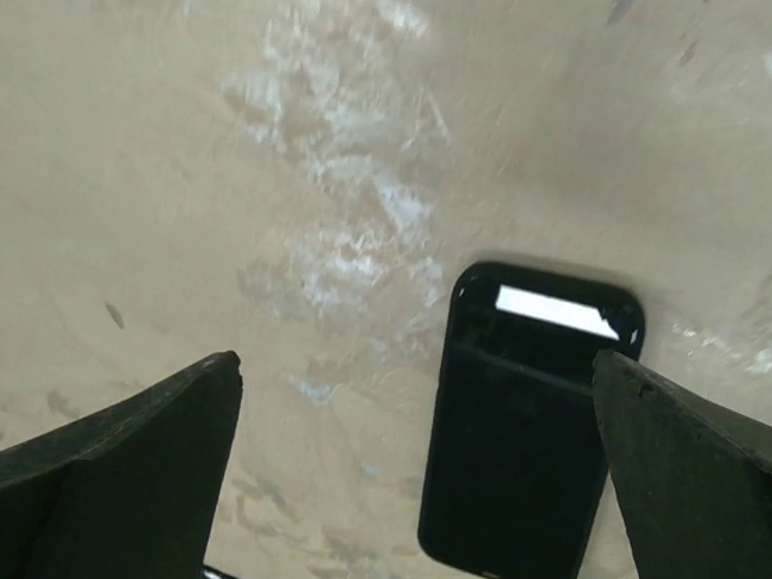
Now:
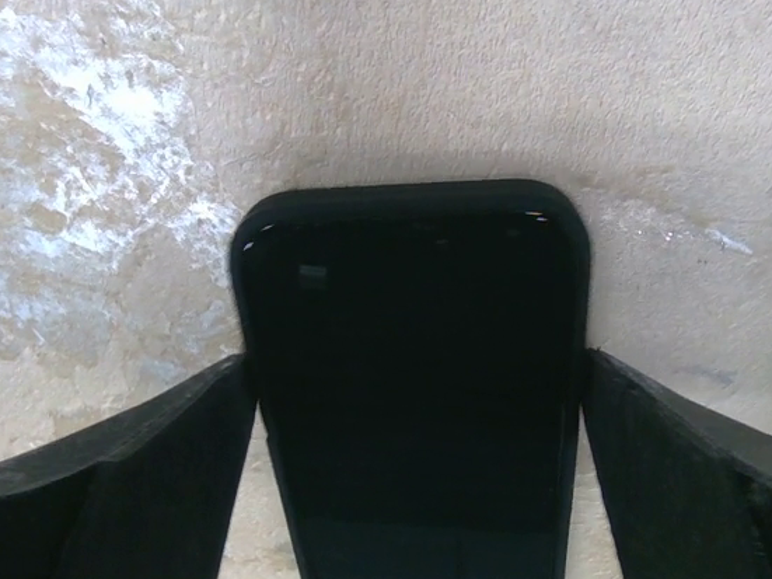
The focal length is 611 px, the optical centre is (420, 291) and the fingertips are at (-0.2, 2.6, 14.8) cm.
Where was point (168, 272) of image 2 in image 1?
[399, 292]
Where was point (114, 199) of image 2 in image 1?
[385, 249]
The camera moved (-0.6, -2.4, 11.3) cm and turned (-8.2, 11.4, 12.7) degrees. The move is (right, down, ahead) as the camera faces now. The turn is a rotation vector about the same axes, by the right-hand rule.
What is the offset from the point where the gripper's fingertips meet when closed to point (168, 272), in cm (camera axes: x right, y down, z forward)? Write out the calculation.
In image 1: (399, 292)
Lens distortion: small
With the camera's turn undone = (399, 292) rotated by (8.2, -11.4, -12.7) degrees = (266, 222)
Disparity in x = 266 - 168 = 98 px
Pixels from centre = 266 - 420 = -154 px
Depth = (focal length * move right - pixels from centre * move ahead) / disparity = (611 * (-0.6) - (-154) * 11.3) / 98 = (-366.6 - (-1740.2)) / 98 = 1373.6 / 98 = 14.0 cm
Right of the camera = (x - centre x) * depth / focal length = (168 - 420) * 14.0 / 611 = -5.8 cm
Down from the camera = (y - centre y) * depth / focal length = (272 - 291) * 14.0 / 611 = -0.4 cm
From the fingertips = (right, down, depth) - fingertips = (-5.8, -0.4, 14.0) - (-0.2, 2.6, 14.8) = (-5.6, -3.0, -0.8) cm
Would closing now pinch that exact spot? no
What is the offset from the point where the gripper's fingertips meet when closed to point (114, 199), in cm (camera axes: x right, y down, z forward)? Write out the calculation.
In image 1: (385, 249)
Lens distortion: small
With the camera's turn undone = (385, 249) rotated by (8.2, -11.4, -12.7) degrees = (240, 180)
Disparity in x = 240 - 114 = 126 px
Pixels from centre = 240 - 420 = -180 px
Depth = (focal length * move right - pixels from centre * move ahead) / disparity = (611 * (-0.6) - (-180) * 11.3) / 126 = (-366.6 - (-2034)) / 126 = 1667.4 / 126 = 13.2 cm
Right of the camera = (x - centre x) * depth / focal length = (114 - 420) * 13.2 / 611 = -6.6 cm
Down from the camera = (y - centre y) * depth / focal length = (199 - 291) * 13.2 / 611 = -2.0 cm
From the fingertips = (right, down, depth) - fingertips = (-6.6, -2.0, 13.2) - (-0.2, 2.6, 14.8) = (-6.4, -4.6, -1.6) cm
Would closing now pinch that exact spot? no
